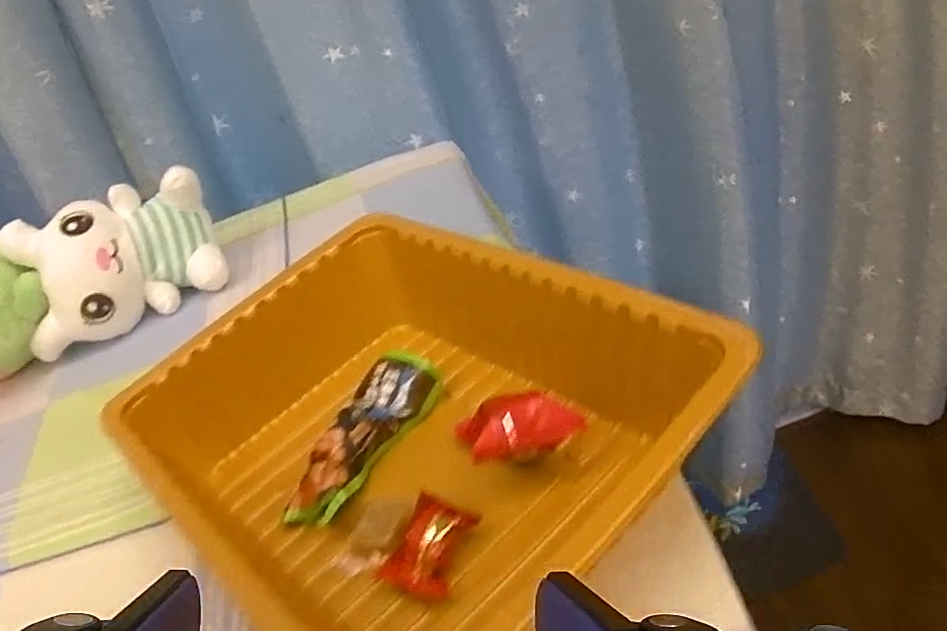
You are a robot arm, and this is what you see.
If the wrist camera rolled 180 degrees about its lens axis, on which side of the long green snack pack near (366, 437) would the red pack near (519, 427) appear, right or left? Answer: Left
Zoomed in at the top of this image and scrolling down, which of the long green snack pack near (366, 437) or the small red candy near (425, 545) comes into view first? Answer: The long green snack pack
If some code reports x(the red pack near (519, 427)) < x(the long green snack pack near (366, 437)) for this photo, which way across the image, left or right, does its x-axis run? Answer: Left
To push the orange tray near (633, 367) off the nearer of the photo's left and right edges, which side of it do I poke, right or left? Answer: Left
